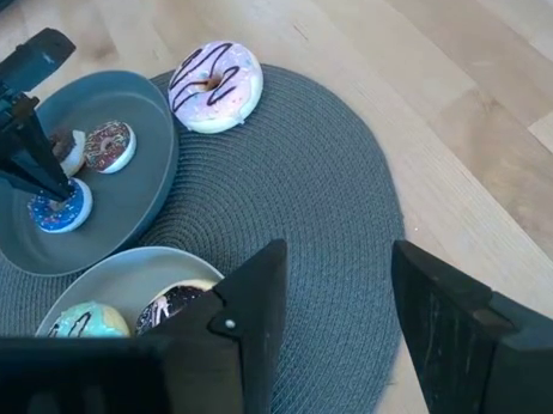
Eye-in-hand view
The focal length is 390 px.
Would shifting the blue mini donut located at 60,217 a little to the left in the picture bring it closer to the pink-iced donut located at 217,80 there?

no

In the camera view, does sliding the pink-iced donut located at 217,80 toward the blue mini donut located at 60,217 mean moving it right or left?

left

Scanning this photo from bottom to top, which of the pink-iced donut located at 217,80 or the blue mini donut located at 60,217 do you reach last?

the pink-iced donut

